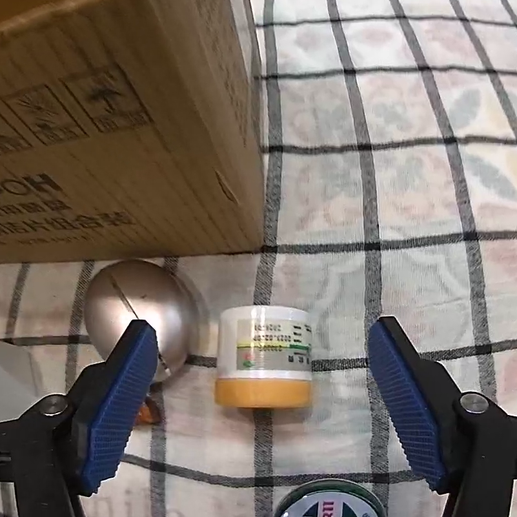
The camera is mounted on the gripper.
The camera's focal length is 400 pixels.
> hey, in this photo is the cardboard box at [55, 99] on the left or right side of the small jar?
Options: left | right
left
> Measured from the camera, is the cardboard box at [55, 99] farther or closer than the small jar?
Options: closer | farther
closer
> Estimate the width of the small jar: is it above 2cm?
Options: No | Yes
Yes
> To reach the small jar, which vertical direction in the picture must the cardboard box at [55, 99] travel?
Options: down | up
down
